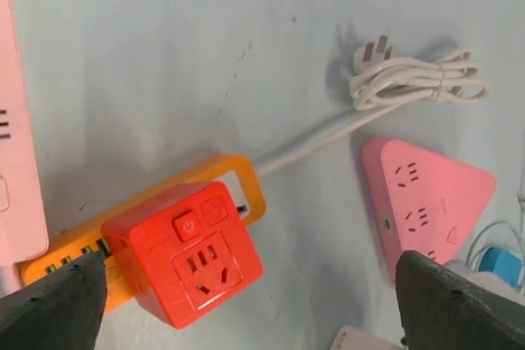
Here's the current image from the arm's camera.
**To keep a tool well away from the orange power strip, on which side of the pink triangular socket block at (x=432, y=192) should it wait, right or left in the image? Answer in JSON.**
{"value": "right"}

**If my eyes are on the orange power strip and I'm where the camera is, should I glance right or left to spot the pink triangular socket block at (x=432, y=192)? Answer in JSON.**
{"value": "right"}

